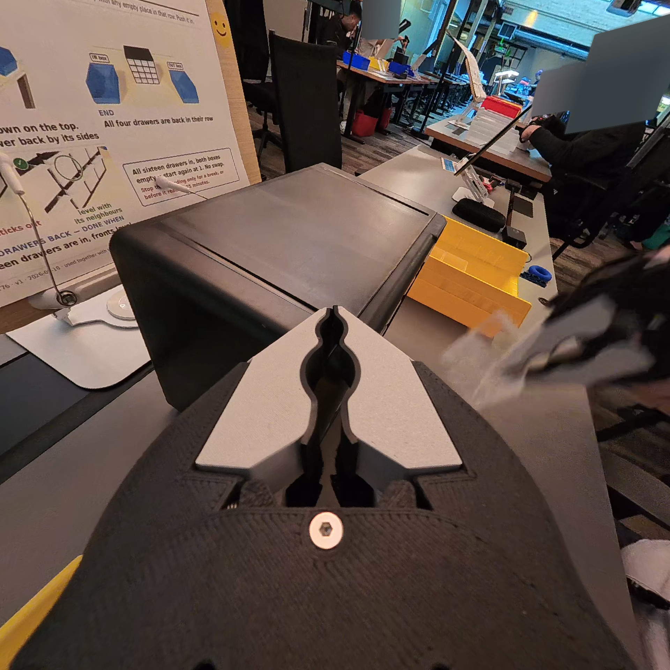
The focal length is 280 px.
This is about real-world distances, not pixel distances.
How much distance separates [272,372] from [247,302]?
0.07 meters

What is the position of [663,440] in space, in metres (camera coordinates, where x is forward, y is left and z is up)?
(1.501, -1.756, -0.566)

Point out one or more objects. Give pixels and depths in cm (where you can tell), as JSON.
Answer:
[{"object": "grey table", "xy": [408, 171], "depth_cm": 127.2}, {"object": "instruction board", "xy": [109, 127], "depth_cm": 22.3}, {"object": "black cabinet", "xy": [290, 246], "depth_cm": 19.0}, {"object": "yellow bin", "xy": [471, 275]}]

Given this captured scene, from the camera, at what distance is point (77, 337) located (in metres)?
0.34

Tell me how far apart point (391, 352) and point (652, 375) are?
0.24 metres

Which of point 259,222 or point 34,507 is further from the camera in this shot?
point 34,507

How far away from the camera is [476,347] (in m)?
0.49

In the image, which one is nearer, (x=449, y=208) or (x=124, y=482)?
(x=124, y=482)

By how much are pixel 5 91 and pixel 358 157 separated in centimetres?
394.1

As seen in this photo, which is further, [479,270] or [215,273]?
[479,270]

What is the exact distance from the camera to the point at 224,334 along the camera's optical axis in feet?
0.54

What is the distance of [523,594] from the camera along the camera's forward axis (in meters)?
0.04

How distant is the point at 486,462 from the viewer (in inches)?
2.56

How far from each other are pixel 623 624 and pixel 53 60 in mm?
675

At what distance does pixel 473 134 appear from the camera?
68.19 inches

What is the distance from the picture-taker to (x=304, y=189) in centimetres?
25.8

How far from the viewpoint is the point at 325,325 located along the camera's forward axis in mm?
124

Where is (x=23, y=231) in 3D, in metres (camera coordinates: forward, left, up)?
(0.193, 0.214, 0.071)
